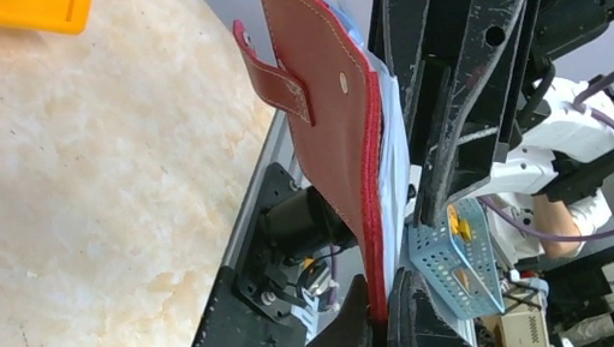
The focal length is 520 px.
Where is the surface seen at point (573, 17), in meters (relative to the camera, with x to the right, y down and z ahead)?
(0.146, -0.086, 0.271)

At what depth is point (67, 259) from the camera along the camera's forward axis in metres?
0.354

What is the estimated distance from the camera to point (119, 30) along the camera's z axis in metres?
0.509

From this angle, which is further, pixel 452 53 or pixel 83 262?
pixel 83 262

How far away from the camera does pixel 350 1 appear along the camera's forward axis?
706mm

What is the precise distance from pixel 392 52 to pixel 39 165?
0.270 m

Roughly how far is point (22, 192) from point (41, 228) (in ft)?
0.082

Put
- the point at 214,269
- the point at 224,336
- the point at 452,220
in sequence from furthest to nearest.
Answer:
1. the point at 452,220
2. the point at 214,269
3. the point at 224,336

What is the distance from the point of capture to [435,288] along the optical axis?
858 millimetres

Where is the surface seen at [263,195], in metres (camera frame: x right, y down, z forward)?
(-0.043, 0.024, 0.562)

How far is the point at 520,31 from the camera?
228mm

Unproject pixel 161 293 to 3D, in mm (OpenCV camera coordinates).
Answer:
(-106, 90, 402)

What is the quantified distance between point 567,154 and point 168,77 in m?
0.399

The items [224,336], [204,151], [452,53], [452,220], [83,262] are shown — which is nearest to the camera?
[452,53]

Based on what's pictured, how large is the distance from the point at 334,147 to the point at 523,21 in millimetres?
136

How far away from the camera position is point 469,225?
3.446 feet

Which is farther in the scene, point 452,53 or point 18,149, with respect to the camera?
point 18,149

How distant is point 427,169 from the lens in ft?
0.571

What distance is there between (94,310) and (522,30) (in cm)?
30.4

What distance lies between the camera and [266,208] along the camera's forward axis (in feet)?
1.795

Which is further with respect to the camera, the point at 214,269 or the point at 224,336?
the point at 214,269

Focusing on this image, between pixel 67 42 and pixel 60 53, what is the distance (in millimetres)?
16

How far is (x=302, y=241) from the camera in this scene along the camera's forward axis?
0.512 metres
